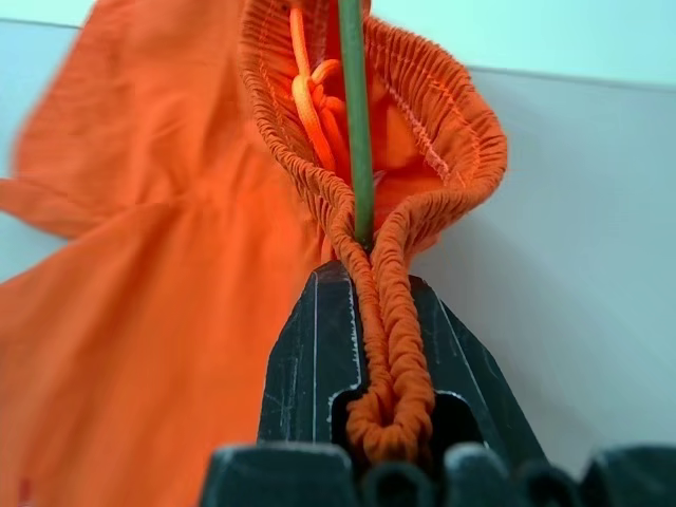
Q1. Distance to the spot at x=128, y=87 exceeds distance to the spot at x=203, y=365 by how much?
A1. 6.9 centimeters.

Q2. Tell me the distance between the spot at x=203, y=365 and the spot at x=217, y=307.
A2. 2.8 centimeters.

Q3. Depth of the spot at x=454, y=145 from the viewer?
A3. 12.1 centimeters.

Q4. what is distance of the spot at x=54, y=459 to the camera
A4. 17.4 centimeters.

